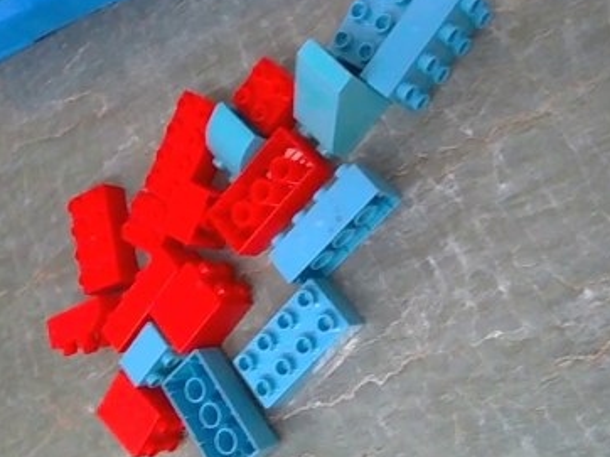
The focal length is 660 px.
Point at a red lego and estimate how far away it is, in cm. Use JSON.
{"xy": [287, 171], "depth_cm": 34.5}
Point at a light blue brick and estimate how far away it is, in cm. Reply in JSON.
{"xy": [314, 322], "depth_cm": 31.8}
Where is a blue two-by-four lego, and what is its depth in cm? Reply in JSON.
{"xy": [216, 407], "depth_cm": 34.2}
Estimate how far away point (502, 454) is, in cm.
28.9
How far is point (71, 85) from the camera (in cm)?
46.3
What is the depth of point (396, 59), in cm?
30.3
